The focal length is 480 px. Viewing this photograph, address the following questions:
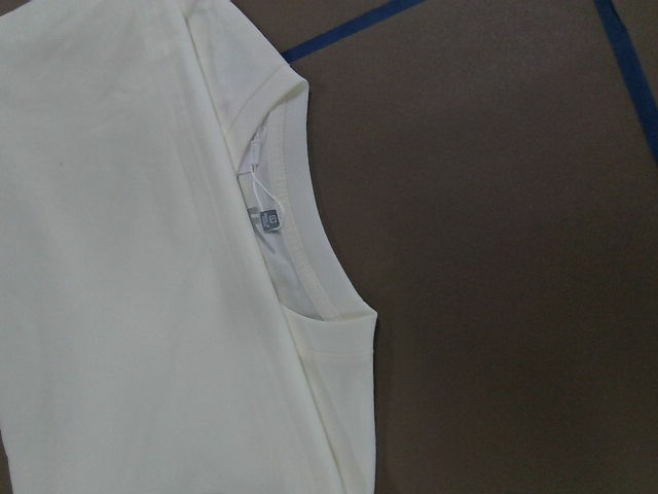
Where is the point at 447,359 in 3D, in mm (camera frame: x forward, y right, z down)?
(277, 68, 67)

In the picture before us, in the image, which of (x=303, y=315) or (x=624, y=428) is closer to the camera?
(x=624, y=428)

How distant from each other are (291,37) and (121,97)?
0.148m

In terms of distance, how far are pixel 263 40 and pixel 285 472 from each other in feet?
0.960

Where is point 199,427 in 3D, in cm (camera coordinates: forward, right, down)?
(32.6, -8.9, 12.5)

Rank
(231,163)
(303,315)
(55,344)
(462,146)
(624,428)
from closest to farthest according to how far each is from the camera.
(624,428), (462,146), (303,315), (231,163), (55,344)

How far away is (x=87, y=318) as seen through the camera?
0.365m

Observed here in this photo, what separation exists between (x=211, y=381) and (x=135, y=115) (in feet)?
0.692

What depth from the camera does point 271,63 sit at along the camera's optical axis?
333 mm

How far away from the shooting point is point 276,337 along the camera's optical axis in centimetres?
31.2

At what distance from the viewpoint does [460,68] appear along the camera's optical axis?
0.955ft

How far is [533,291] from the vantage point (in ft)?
0.871

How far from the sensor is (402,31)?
30.6 centimetres

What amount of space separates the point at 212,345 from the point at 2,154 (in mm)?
272

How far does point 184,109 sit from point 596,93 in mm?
272

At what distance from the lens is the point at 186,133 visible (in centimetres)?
35.0

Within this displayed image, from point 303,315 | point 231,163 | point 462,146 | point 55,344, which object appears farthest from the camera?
point 55,344

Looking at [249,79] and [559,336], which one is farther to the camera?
[249,79]

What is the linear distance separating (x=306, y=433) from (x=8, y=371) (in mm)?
268

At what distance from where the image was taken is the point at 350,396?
29.3 centimetres

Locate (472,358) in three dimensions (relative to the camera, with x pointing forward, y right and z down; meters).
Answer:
(0.273, 0.081, 0.065)

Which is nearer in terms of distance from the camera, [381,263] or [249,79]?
[381,263]

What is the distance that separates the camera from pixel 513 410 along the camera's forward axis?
0.263m
